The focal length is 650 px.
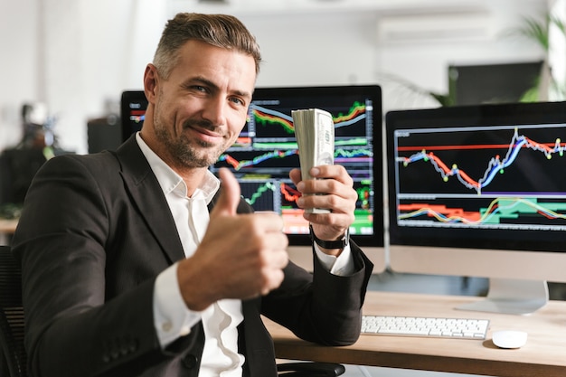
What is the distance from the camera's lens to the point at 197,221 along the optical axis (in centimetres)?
134

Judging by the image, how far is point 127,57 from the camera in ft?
22.3

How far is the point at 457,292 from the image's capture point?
15.0ft

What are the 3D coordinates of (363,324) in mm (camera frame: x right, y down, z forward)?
(191, 320, 1538)

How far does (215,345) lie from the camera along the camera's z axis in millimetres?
1291

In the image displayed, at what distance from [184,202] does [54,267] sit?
392 millimetres

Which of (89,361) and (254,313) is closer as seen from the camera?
(89,361)

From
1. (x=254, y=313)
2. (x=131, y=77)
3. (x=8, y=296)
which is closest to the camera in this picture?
(x=8, y=296)

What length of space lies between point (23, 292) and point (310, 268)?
923 millimetres

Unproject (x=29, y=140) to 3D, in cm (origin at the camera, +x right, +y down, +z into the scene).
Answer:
(-190, -36, 489)

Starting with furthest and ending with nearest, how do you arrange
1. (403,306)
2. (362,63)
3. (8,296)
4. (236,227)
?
1. (362,63)
2. (403,306)
3. (8,296)
4. (236,227)

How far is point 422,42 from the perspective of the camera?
315 inches

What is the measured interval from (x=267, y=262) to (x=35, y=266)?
0.45 meters

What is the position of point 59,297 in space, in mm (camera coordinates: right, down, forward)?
(-328, 160, 956)

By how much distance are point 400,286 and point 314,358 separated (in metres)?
3.73

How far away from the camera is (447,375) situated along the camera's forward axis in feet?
5.26

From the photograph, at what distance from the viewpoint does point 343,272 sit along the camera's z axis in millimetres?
1375

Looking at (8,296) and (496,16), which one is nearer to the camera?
(8,296)

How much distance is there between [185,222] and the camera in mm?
1315

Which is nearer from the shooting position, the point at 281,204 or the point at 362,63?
the point at 281,204

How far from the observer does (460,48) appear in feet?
26.1

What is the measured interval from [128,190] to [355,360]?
60 cm

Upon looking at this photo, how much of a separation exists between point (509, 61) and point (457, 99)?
5.53 ft
